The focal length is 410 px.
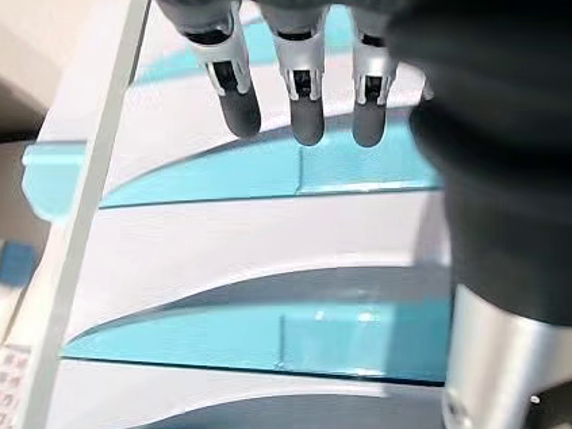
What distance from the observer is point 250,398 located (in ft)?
0.664

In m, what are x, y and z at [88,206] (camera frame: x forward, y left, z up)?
(0.315, 0.139, 0.005)

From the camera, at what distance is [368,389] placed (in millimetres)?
181

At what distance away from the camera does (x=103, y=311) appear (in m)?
0.269

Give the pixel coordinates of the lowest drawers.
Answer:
(350, 341)

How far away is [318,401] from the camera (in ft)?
0.616

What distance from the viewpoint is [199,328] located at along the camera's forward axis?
23.0cm

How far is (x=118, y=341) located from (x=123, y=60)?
24.0cm

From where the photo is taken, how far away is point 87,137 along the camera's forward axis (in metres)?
0.352

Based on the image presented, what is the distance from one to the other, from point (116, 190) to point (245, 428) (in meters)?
0.193

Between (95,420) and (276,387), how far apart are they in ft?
0.361

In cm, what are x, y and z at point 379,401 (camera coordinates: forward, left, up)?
(17.6, -4.1, -8.3)

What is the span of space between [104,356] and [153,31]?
26.4cm

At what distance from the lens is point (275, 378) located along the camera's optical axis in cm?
20.2

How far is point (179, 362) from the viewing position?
22.8 centimetres
